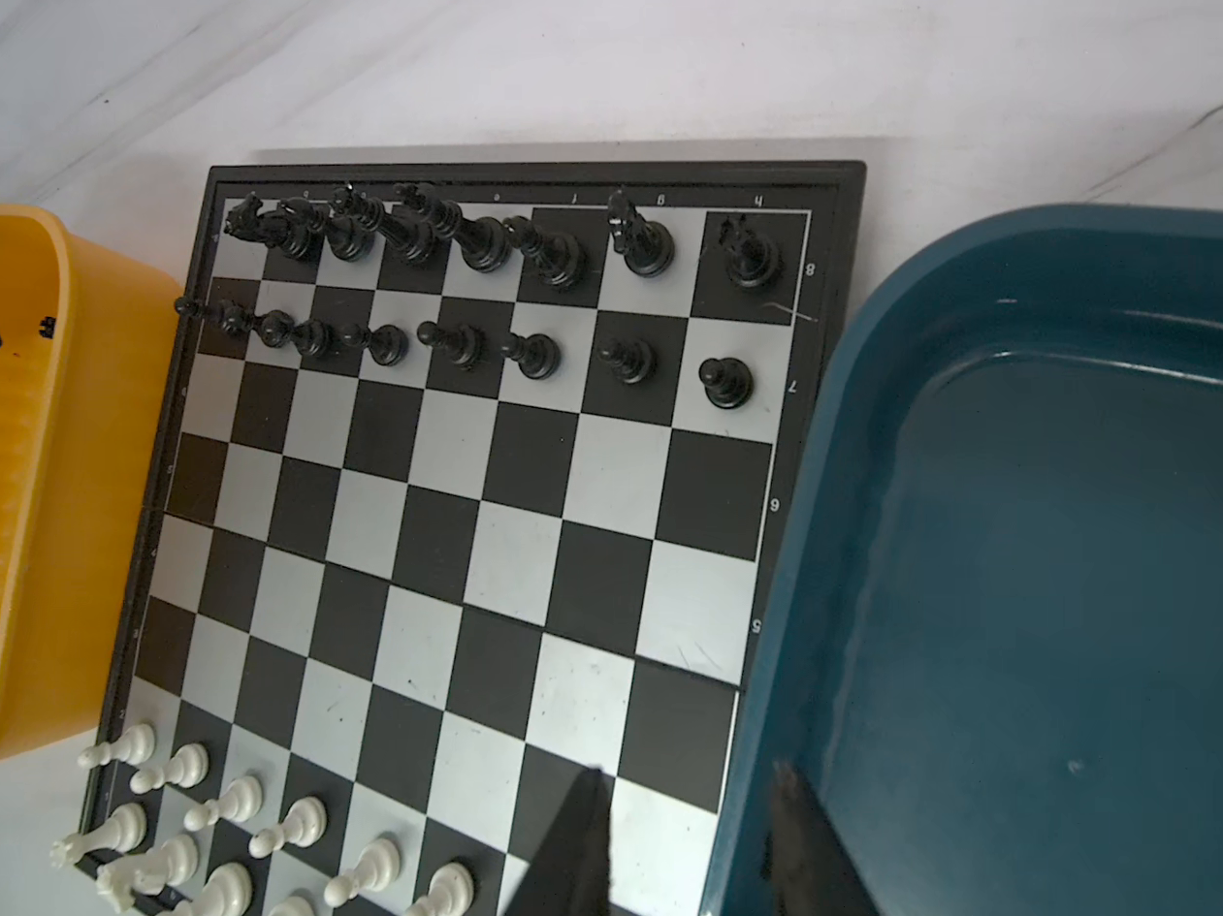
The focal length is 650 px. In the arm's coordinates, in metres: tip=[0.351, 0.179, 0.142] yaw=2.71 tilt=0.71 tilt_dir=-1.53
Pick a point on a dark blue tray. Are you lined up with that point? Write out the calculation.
Dark blue tray: at (1188, 588)
Going straight down, the gripper lands at: (772, 703)
Offset right in the image ≈ 0.102 m
Offset up in the image ≈ 0.022 m
Image right, in the arm's axes = (cos(yaw), sin(yaw)) = (cos(2.71), sin(2.71)) = (-0.908, 0.418)
Image up, in the arm's axes = (-sin(yaw), cos(yaw)) = (-0.418, -0.908)
Move = offset right × image right + offset up × image up = 0.102 × (-0.908, 0.418) + 0.022 × (-0.418, -0.908) = (-0.102, 0.023) m
Target = tip + move = (0.351, 0.179) + (-0.102, 0.023) = (0.249, 0.202) m
Length of the move = √((-0.102)² + 0.023²) = 0.105 m
Lined up (within 0.02 m)? 0.105 ≥ 0.02, so no
